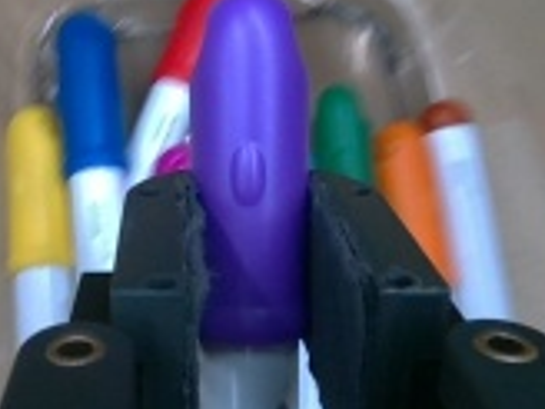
range to the purple-capped marker @ (250,164) = 9.5 cm
the surface at (490,28) distance from lens = 23.7 cm
the surface at (370,314) observed depth = 7.4 cm
